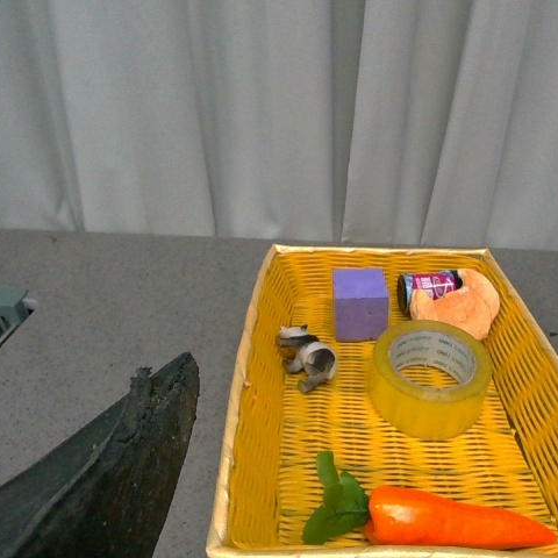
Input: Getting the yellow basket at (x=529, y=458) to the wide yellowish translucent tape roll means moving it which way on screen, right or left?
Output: Left
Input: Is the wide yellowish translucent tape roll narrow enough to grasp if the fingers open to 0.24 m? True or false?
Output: True
